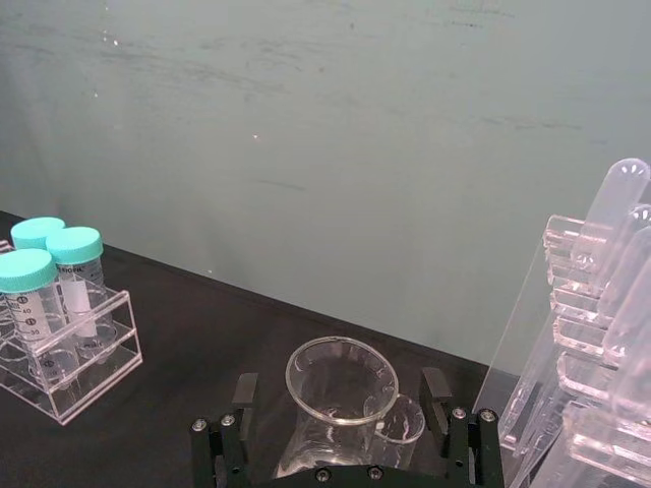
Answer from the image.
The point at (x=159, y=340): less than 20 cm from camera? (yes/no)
no

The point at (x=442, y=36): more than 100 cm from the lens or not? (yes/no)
no

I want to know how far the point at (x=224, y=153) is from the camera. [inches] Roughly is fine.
roughly 32 in

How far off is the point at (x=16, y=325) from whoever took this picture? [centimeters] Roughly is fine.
roughly 27 cm

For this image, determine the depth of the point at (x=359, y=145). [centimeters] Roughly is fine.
roughly 70 cm

